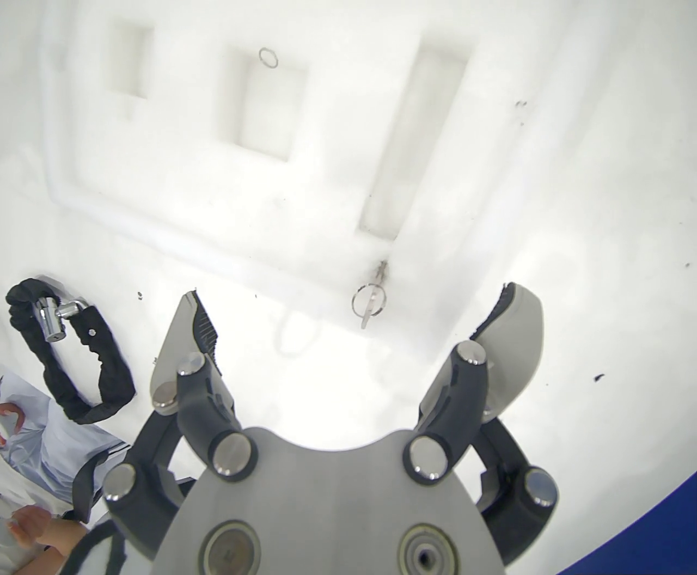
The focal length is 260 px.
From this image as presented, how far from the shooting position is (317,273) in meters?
0.158

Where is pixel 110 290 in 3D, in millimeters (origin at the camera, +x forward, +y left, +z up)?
(264, 243, -14)

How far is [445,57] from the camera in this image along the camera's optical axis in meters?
0.109

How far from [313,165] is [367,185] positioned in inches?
1.24

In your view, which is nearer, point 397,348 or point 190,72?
point 190,72

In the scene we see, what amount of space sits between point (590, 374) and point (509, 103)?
0.627 ft

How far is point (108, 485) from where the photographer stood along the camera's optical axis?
6.2cm

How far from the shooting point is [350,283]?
0.512 feet

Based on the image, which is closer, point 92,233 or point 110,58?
point 110,58

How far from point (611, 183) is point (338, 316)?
0.625 feet

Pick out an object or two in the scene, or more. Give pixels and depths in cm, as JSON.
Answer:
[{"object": "key", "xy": [371, 299], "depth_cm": 15.4}]

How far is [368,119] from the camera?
0.126 metres

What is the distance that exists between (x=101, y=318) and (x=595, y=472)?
0.513 meters

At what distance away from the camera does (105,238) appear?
0.240m

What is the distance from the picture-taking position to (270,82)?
5.17 inches

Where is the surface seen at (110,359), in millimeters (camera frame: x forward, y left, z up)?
(287, 266, -95)

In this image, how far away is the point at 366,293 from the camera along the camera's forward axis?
155mm

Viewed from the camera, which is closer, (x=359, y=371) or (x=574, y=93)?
(x=574, y=93)
